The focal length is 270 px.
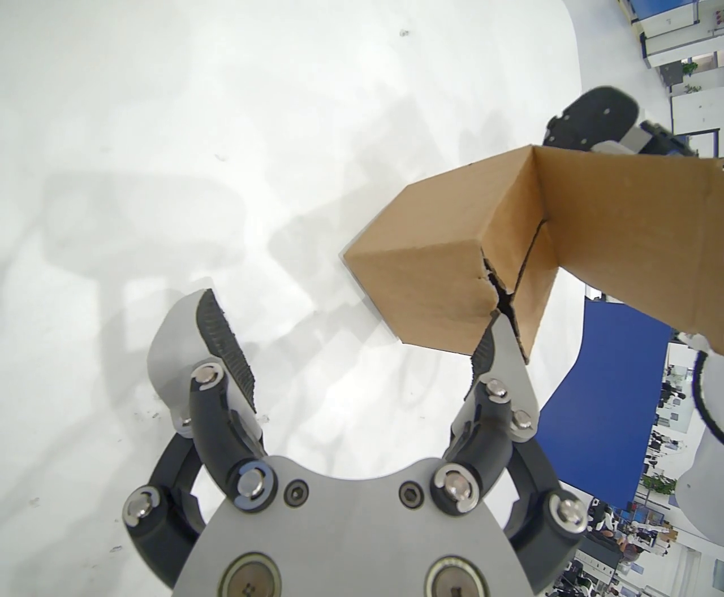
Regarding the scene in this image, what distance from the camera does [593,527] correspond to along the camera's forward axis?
4692 millimetres

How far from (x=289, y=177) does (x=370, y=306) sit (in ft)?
0.30

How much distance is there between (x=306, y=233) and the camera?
5.83 inches

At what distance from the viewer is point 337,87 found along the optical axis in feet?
0.49

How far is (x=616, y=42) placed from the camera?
283.4 cm

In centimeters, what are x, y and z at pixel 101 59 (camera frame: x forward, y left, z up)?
(8.9, 9.4, 9.3)

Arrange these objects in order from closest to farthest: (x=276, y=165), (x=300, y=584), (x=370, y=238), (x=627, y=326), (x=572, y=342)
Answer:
(x=300, y=584), (x=276, y=165), (x=370, y=238), (x=572, y=342), (x=627, y=326)

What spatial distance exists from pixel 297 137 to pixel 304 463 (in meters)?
0.19

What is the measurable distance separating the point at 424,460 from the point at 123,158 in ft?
0.48

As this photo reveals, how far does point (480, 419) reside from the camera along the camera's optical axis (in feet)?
0.24

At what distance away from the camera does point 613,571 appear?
407.2 cm

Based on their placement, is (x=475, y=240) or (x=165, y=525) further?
(x=475, y=240)

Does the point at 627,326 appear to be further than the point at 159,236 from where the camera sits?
Yes

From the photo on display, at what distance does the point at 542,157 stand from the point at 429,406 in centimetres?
19.4

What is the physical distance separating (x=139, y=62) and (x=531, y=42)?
0.40m

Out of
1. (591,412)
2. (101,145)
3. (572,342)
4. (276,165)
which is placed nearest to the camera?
(101,145)

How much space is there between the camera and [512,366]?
93 millimetres

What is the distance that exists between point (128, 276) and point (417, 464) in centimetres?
12.3

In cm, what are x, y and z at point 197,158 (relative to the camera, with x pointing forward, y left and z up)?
(11.4, 6.7, 6.4)

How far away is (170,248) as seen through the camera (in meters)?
0.11

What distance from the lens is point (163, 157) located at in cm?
10.6

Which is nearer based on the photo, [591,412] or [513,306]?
[513,306]

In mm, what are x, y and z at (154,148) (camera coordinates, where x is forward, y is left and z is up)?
(104, 80, 63)
